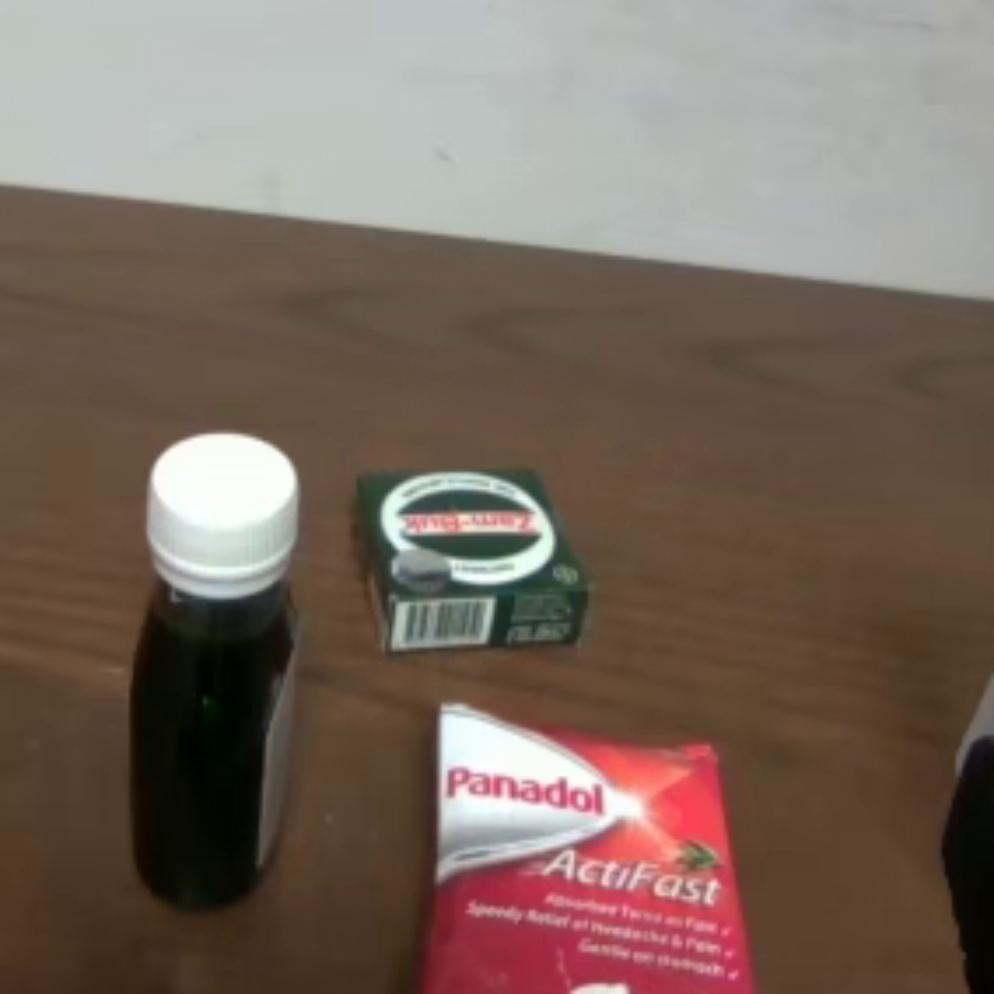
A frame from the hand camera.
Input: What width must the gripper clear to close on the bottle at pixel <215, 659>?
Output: The real-world width of the bottle at pixel <215, 659> is close to 3cm.
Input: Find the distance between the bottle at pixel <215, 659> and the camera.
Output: The z-distance from the camera to the bottle at pixel <215, 659> is 23cm.
